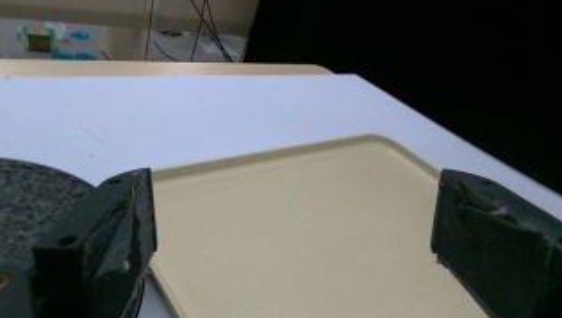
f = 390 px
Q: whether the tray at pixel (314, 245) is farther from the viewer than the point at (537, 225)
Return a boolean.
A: True
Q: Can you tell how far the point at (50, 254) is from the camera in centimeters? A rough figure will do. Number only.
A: 6
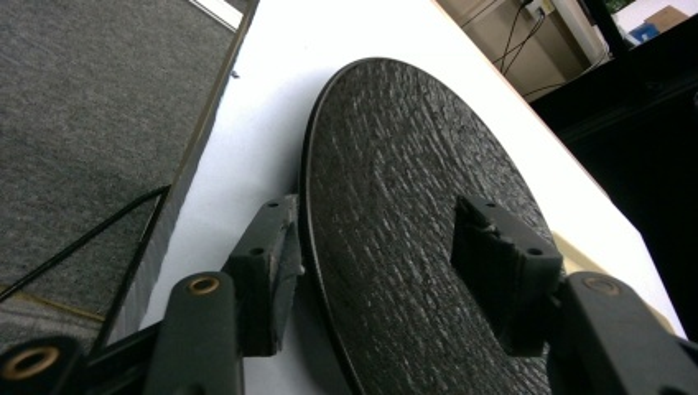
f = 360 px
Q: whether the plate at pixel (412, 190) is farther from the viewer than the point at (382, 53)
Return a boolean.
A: False
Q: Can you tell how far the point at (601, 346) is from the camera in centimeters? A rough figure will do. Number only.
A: 5
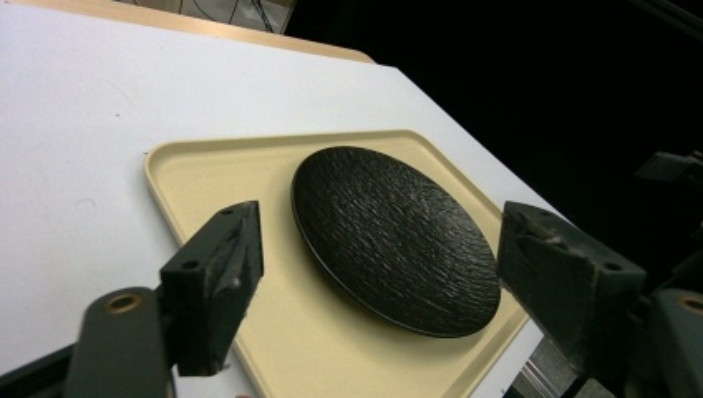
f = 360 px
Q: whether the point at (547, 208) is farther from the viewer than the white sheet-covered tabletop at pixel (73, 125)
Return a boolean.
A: True
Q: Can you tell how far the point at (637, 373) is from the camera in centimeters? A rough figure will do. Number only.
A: 6
